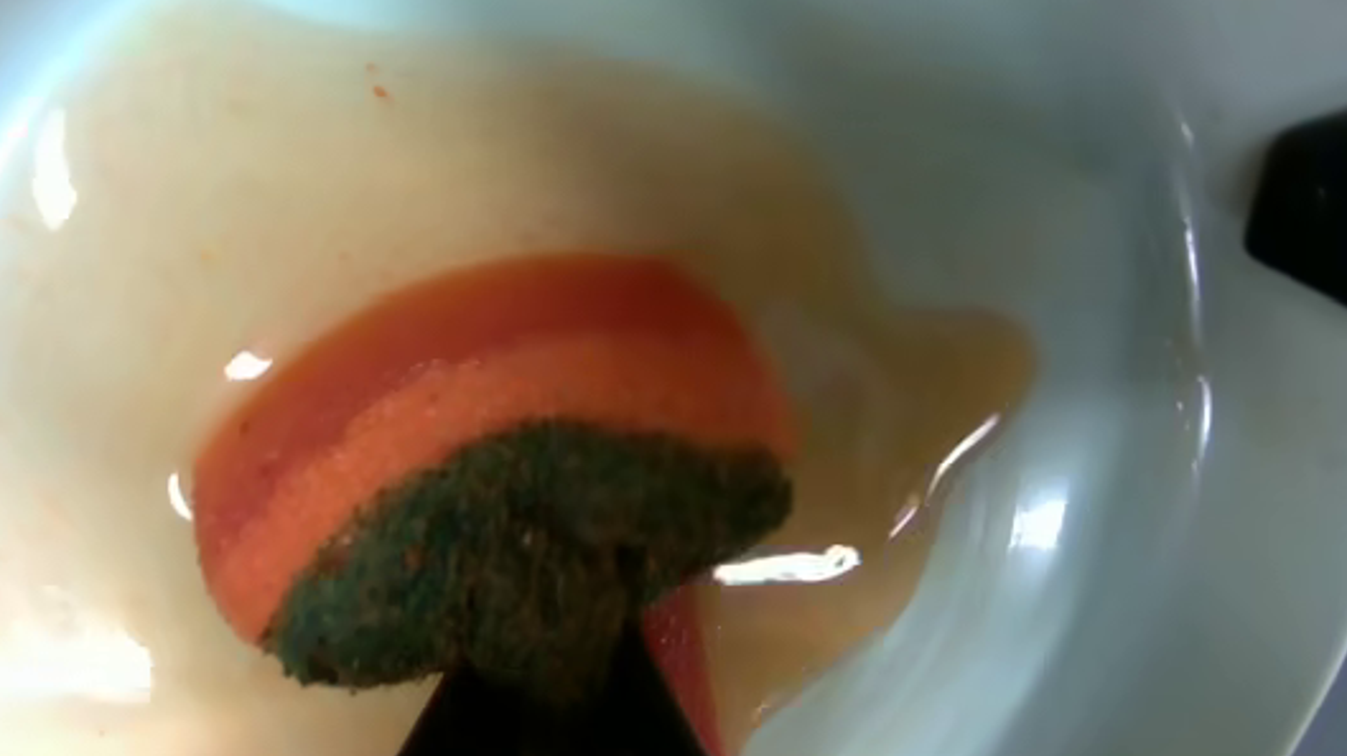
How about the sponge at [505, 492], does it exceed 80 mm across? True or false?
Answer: False.
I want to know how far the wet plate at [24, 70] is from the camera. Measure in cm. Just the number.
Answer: 7.0
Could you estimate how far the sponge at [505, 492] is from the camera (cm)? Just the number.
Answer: 9.0
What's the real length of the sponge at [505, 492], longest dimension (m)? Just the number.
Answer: 0.065
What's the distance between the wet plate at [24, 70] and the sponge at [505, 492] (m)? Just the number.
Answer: 0.060
